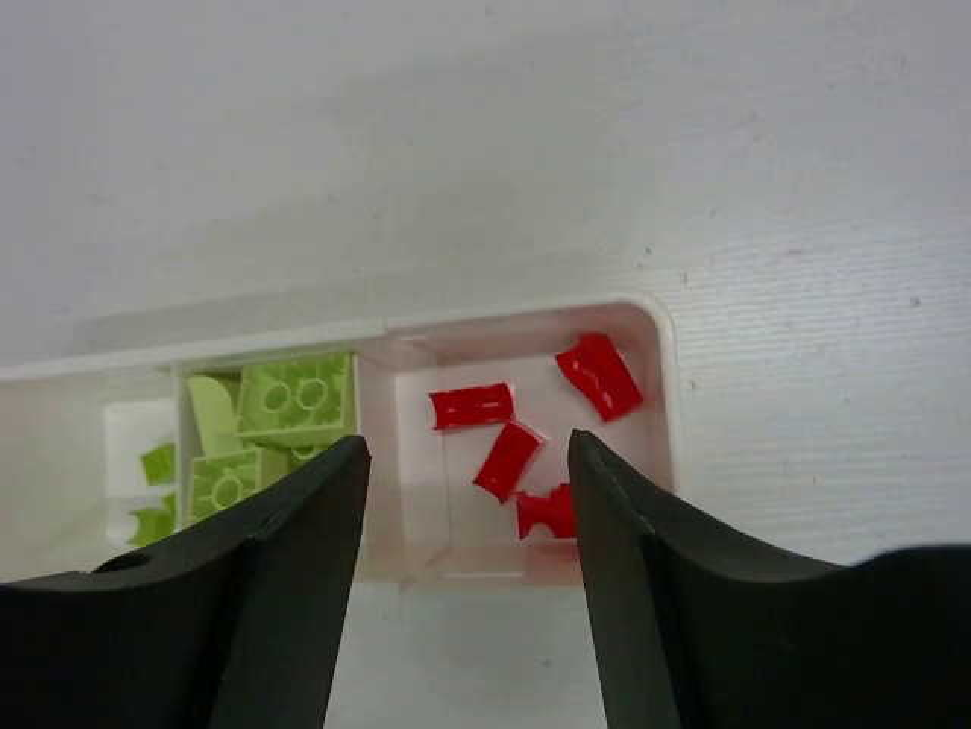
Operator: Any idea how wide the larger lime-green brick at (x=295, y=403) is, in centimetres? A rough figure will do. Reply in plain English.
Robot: The real-world width of the larger lime-green brick at (x=295, y=403) is close to 3 centimetres.
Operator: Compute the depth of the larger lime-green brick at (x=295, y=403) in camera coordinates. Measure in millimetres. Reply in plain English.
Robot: The larger lime-green brick at (x=295, y=403) appears at a camera distance of 235 millimetres.
